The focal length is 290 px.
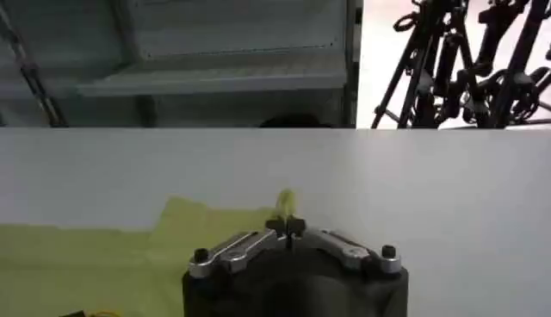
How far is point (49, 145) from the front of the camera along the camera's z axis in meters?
0.407

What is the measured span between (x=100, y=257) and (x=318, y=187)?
18.5cm

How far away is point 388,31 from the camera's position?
3.464 feet

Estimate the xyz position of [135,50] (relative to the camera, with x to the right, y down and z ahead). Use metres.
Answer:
(-0.625, -0.494, 1.233)

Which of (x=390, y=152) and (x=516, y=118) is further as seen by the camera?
(x=516, y=118)

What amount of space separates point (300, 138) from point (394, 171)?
0.120 metres

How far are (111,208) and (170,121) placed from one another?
3.860 ft

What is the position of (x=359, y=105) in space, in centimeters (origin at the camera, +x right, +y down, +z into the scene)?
(34.0, -24.7, 120.5)

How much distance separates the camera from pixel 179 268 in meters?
0.198

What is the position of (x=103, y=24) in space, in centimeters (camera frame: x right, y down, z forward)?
(-67.6, -53.7, 108.8)

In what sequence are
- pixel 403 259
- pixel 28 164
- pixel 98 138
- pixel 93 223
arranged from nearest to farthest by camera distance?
pixel 403 259
pixel 93 223
pixel 28 164
pixel 98 138

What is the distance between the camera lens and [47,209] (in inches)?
10.68

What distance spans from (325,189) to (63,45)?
1.101m

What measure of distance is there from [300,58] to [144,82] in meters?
0.535

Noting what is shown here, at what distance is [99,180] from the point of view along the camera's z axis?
0.308m

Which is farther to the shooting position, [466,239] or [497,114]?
[497,114]

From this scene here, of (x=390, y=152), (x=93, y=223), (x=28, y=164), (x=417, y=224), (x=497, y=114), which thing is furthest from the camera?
(x=497, y=114)

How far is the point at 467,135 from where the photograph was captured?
32.0cm

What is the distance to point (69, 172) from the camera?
329 millimetres

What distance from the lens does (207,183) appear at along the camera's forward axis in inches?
11.18

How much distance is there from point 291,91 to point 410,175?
0.968 metres

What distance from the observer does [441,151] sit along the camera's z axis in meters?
0.296

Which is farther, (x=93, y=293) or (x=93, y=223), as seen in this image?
(x=93, y=223)
